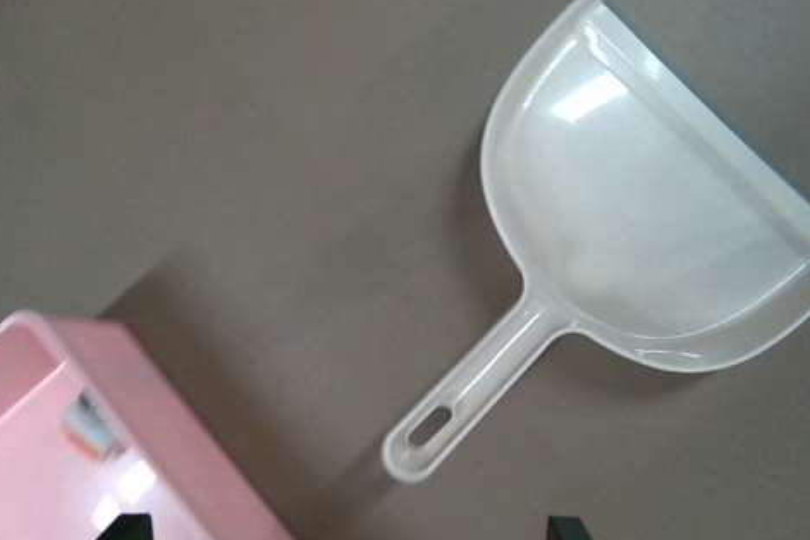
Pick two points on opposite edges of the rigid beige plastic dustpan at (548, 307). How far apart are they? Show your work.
True span ≈ 30.9 cm
Edges: (389, 472), (724, 125)
Span in pixels = √((724 − 389)² + (472 − 125)²) = 482 px
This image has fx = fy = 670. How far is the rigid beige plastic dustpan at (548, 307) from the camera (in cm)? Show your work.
Depth = focal length × true span / span in pixels = 670 × 30.9 / 482 = 43.0 cm
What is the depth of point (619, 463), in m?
0.432
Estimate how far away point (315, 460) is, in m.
0.448
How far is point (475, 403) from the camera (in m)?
0.437
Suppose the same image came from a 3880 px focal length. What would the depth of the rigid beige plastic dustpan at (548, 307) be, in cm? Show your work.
Depth = focal length × true span / span in pixels = 3880 × 30.9 / 482 = 248.7 cm
